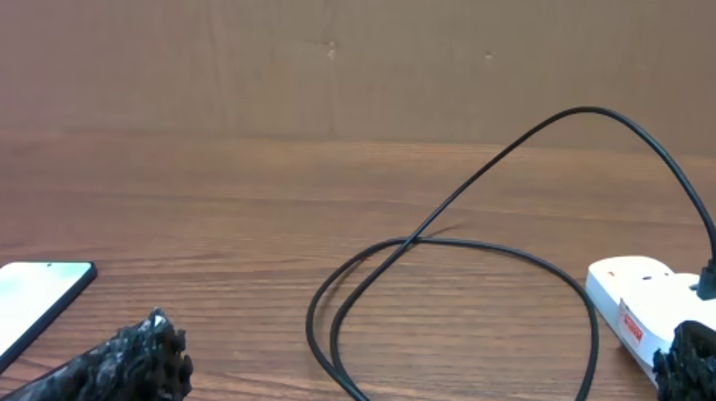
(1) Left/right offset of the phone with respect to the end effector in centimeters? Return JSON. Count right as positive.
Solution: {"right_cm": -30.2}
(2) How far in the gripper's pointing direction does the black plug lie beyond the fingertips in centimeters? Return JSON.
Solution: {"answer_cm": 15.7}
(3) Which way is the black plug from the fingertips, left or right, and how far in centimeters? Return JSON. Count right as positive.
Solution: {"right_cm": 16.0}
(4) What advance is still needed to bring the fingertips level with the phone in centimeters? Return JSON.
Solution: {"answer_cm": 19.3}
